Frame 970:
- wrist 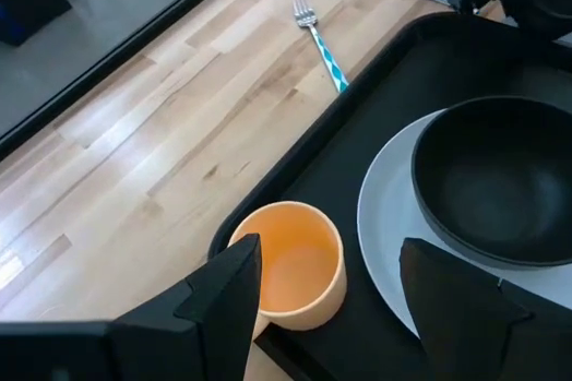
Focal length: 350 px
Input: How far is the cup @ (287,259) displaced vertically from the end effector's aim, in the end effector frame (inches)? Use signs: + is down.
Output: 5.0
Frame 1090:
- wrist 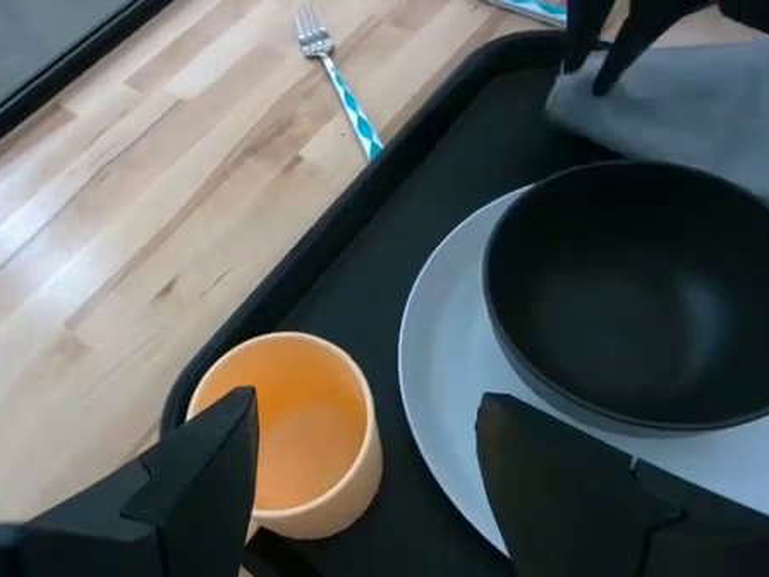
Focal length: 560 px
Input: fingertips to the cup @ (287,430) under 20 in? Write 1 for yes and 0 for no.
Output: 1
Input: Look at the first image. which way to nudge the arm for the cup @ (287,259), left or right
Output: left
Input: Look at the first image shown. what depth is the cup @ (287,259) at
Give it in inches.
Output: 13.6
